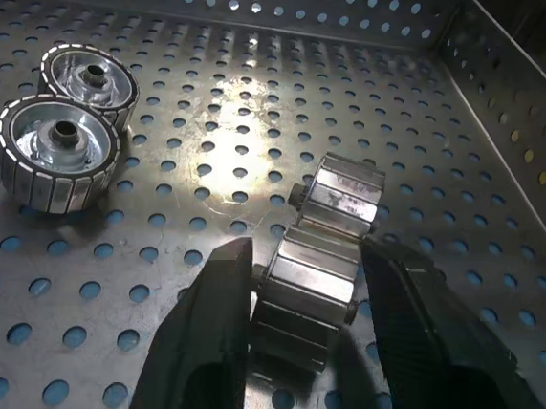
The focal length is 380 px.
**Locate a small shiny silver metal roller with one point. Write 'unknown' for anything that's not in the picture.**
(306,292)

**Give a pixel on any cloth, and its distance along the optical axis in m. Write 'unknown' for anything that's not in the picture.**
unknown

**Estimate depth: pixel (259,155).**
about 0.170 meters

